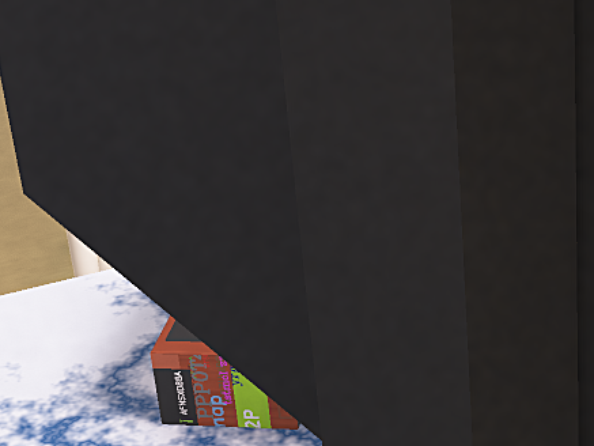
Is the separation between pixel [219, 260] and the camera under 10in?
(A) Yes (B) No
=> B
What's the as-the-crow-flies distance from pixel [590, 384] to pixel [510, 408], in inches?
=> 0.7in
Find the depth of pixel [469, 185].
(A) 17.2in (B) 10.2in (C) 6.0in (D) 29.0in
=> B
